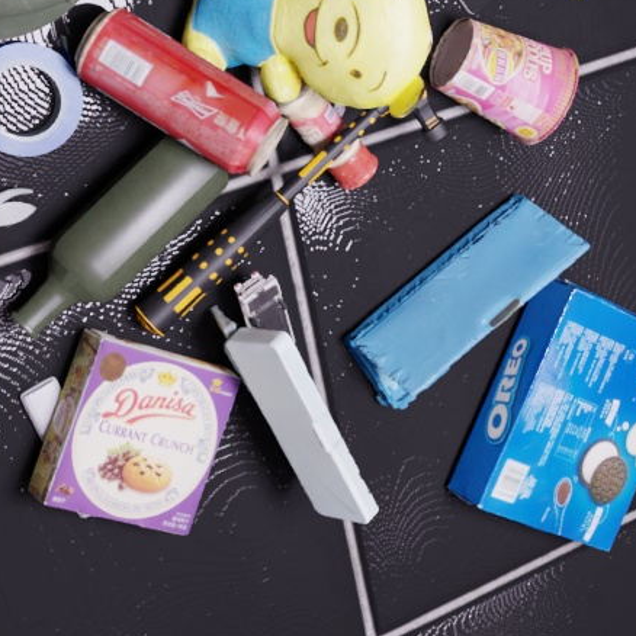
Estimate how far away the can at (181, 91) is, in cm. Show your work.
Edges: (85, 32), (275, 152)
Actual size: about 17.8 cm
Apparent size = sqrt((275 - 85)^2 + (152 - 32)^2) = 225 px
Focal length: about 1330 px
Distance from the camera = focal length * actual size / apparent size = 1330 * 17.8 / 225 = 105.2 cm
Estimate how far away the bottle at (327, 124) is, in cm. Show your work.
Edges: (298, 95), (369, 180)
Actual size: about 9.8 cm
Apparent size = sqrt((369 - 298)^2 + (180 - 95)^2) = 111 px
Distance from the camera = focal length * actual size / apparent size = 1330 * 9.8 / 111 = 117.4 cm
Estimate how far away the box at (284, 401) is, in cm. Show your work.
Edges: (217, 307), (337, 519)
Actual size: about 21.2 cm
Apparent size = sqrt((337 - 217)^2 + (519 - 307)^2) = 244 px
Distance from the camera = focal length * actual size / apparent size = 1330 * 21.2 / 244 = 115.6 cm
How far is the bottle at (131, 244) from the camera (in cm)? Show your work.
Edges: (22, 328), (201, 156)
Actual size: about 20.3 cm
Apparent size = sqrt((201 - 22)^2 + (328 - 156)^2) = 248 px
Distance from the camera = focal length * actual size / apparent size = 1330 * 20.3 / 248 = 108.9 cm
